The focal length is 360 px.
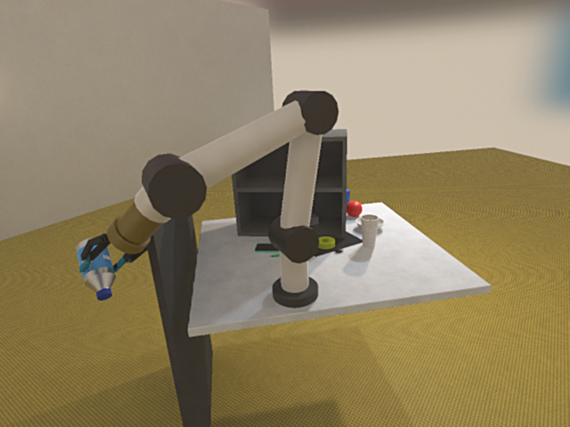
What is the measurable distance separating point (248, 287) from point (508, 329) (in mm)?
1687

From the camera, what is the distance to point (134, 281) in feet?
8.922

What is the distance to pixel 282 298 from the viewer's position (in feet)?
3.358

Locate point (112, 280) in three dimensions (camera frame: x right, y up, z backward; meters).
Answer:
(-0.382, -0.149, -0.802)

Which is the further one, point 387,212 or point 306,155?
point 387,212

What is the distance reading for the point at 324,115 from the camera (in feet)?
2.900

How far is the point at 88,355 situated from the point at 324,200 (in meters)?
1.565

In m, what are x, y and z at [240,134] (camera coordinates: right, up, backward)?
(-0.094, 0.168, -0.768)

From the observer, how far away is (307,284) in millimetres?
1056

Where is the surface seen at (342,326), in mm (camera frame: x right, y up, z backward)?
(338, -662, -2125)

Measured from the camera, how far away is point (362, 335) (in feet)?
6.685

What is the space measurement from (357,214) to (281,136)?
0.890 m

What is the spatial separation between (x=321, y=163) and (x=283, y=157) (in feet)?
0.547

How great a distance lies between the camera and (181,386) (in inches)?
39.80

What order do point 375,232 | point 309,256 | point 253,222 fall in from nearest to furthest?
point 309,256 → point 375,232 → point 253,222

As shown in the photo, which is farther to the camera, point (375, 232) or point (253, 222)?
point (253, 222)

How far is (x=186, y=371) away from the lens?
3.610 ft

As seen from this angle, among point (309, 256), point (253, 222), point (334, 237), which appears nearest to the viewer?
point (309, 256)

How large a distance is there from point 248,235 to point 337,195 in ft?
1.407

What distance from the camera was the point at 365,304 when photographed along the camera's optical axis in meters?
1.033

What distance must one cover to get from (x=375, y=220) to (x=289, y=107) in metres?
0.618

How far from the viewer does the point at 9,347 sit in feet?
6.852

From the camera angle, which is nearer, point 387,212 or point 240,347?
point 387,212
